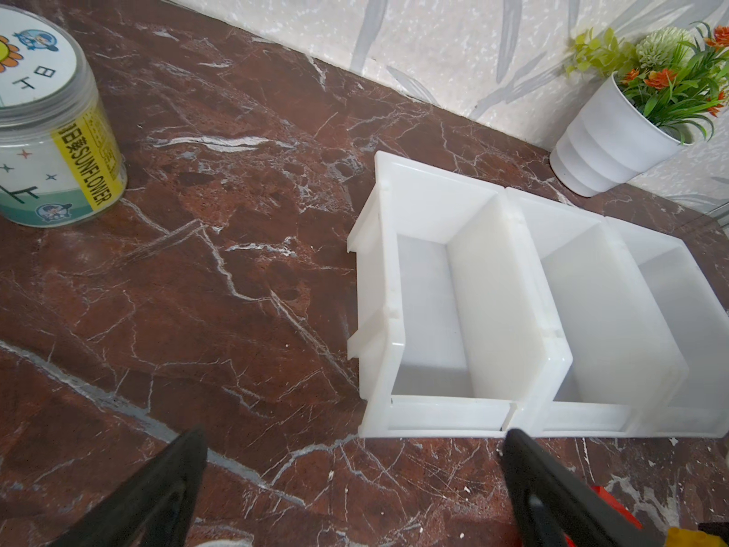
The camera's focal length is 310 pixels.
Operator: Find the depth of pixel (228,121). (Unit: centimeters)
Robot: 29.8cm
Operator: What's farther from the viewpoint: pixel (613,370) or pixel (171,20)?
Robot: pixel (171,20)
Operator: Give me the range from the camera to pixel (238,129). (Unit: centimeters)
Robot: 29.8cm
